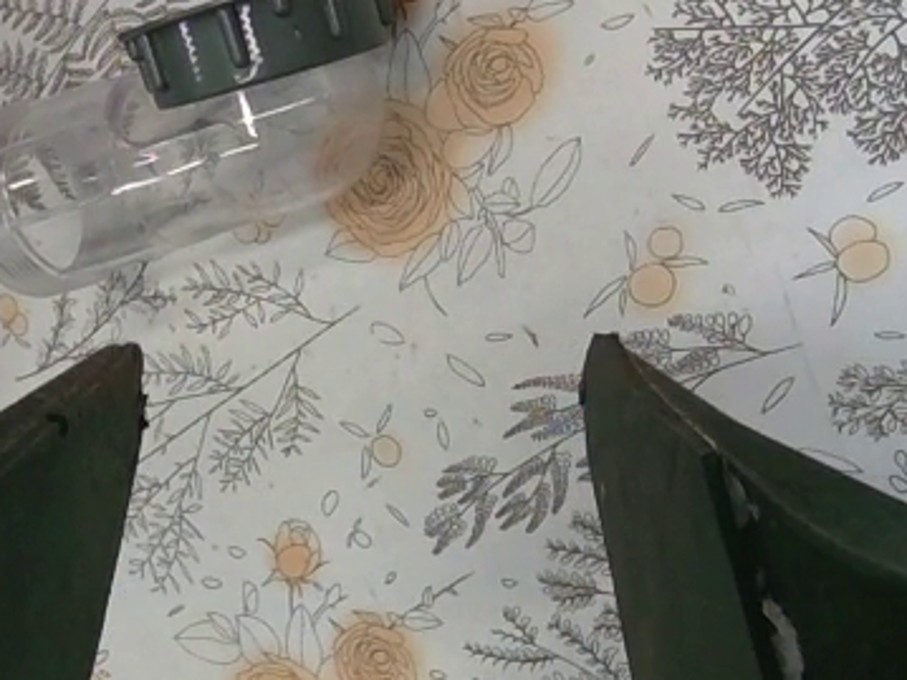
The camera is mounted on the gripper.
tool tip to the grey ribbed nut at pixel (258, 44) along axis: 4 inches
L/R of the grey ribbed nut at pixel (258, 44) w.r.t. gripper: Left
